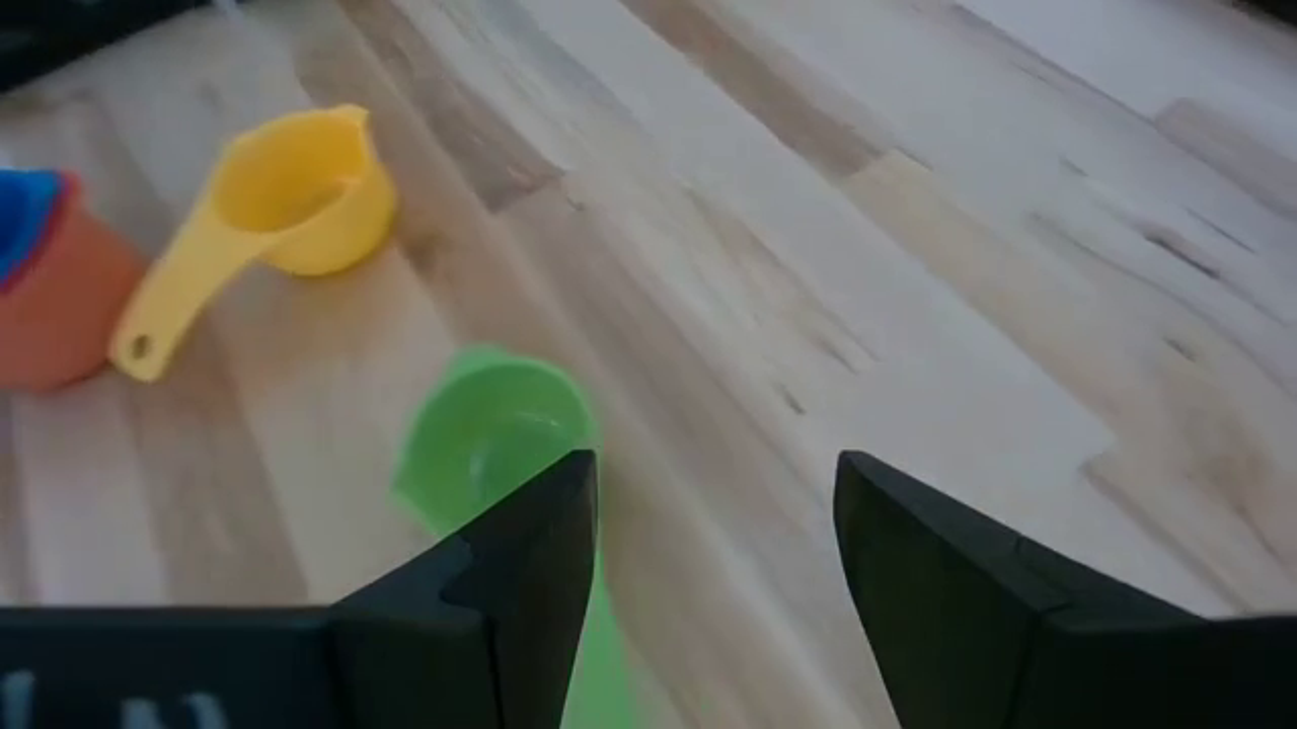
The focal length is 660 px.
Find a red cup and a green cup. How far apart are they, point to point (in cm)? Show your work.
Red cup: at (49, 304), depth ≈ 25.1 cm
Green cup: at (497, 438), depth ≈ 24.4 cm
Offset across the image ≈ 18.3 cm
Depth offset = 25.1 - 24.4 = 0.7 cm
Total distance = √(offset across the image² + depth offset²) = √(18.3² + 0.7²) = 18.3 cm
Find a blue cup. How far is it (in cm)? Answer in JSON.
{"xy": [25, 213], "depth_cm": 25.2}
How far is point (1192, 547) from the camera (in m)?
0.21
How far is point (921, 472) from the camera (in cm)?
23.0
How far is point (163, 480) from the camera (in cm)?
26.1
